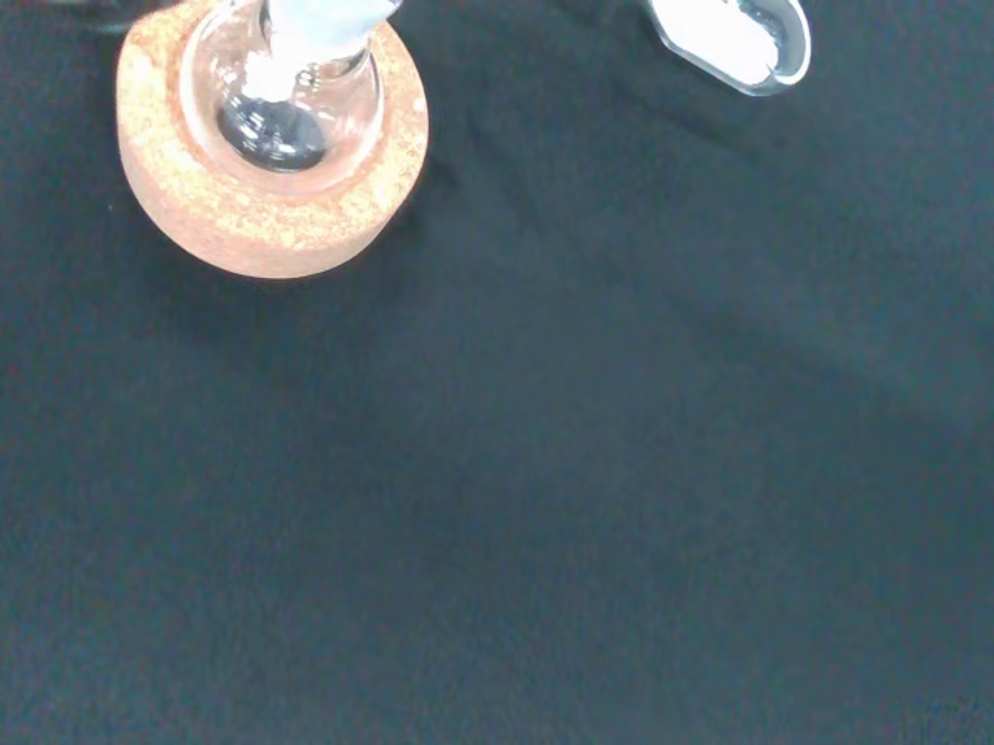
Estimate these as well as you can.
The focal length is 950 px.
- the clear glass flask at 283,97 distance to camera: 8.9 inches
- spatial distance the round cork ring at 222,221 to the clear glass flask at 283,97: 1.3 inches
